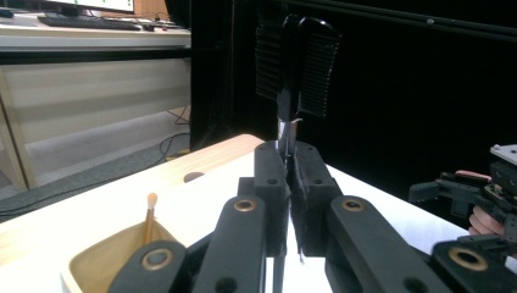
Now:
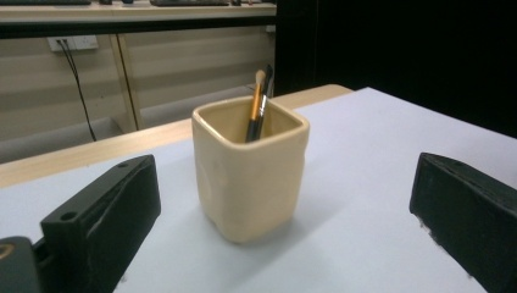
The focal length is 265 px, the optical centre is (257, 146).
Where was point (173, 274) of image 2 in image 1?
out of view
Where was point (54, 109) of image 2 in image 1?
out of view
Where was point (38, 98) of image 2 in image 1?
out of view
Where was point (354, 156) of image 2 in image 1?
hidden
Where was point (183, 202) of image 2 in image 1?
out of view
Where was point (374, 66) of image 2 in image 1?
hidden
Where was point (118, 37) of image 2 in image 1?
out of view
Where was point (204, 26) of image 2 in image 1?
[108, 58]
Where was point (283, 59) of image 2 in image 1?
[199, 90]
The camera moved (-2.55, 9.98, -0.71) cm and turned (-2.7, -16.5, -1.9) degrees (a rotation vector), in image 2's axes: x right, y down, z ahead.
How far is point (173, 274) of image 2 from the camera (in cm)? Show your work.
Same point in image 1: out of view, so can't triangulate
Depth ≈ 21.6 cm
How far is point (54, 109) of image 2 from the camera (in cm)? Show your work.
Same point in image 1: out of view, so can't triangulate
Depth ≈ 115.6 cm
